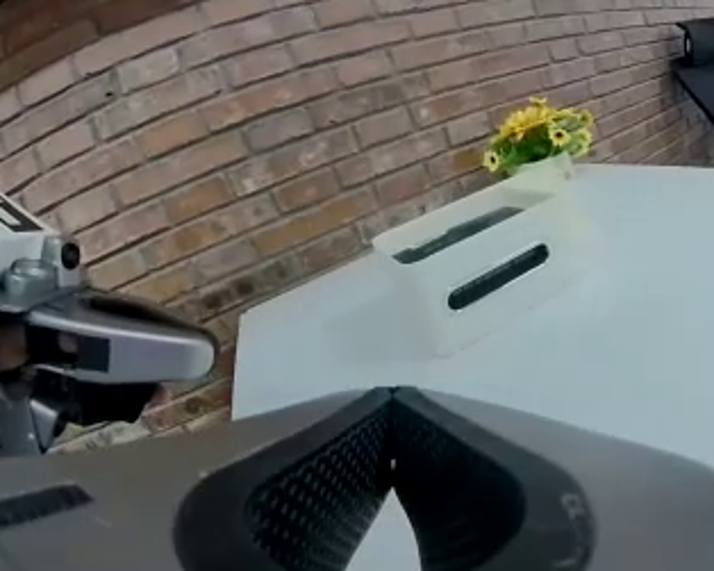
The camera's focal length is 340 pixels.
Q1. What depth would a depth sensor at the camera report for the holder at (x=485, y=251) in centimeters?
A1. 29.3 cm

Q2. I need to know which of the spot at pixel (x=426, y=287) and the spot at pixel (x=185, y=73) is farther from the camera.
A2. the spot at pixel (x=185, y=73)

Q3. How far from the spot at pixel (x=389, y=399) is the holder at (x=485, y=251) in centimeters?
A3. 22.4 cm

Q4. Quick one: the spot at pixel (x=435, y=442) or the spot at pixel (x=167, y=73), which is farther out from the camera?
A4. the spot at pixel (x=167, y=73)

